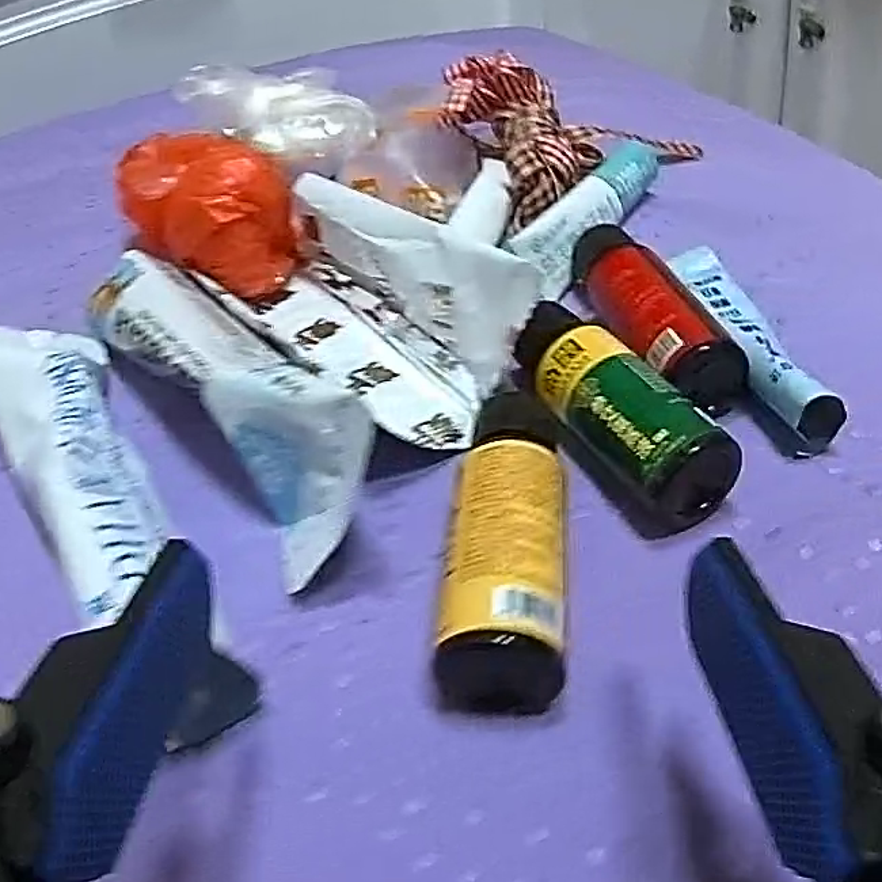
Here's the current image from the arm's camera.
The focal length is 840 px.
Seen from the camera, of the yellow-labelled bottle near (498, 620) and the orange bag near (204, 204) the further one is the orange bag.
